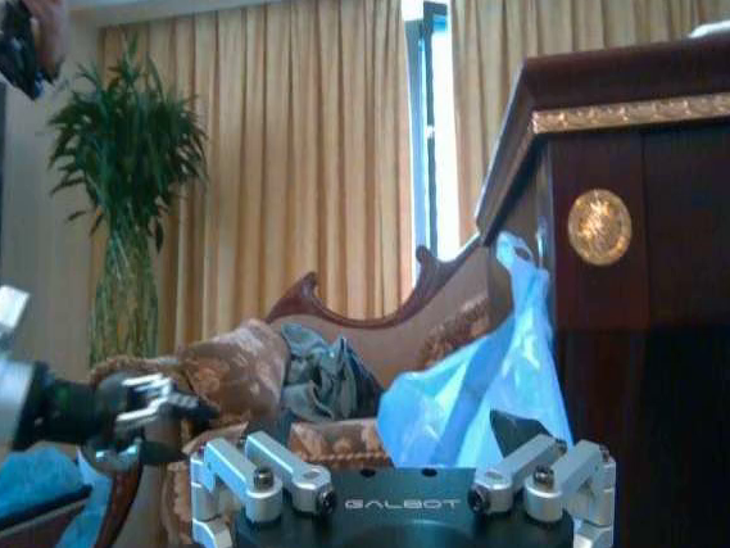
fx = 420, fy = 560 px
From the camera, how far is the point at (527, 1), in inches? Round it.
Roughly 104in.

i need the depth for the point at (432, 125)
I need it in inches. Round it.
Roughly 106in.

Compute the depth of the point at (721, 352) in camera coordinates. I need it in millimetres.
307mm.

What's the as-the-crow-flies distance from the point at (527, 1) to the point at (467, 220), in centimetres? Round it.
That's roughly 113cm.

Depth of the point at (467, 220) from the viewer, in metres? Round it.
It's roughly 2.52m from the lens.

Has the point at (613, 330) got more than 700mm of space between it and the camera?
no

